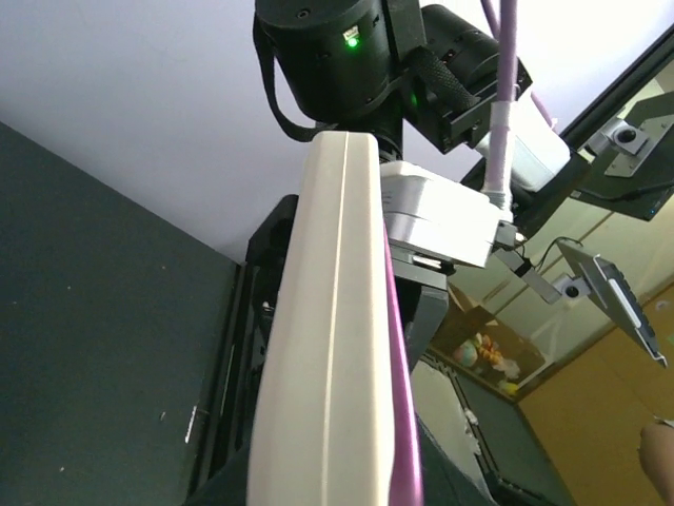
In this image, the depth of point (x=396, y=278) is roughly 0.21 meters.
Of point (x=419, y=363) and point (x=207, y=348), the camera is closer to point (x=207, y=348).
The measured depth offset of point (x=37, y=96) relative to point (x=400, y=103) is 0.34 meters.
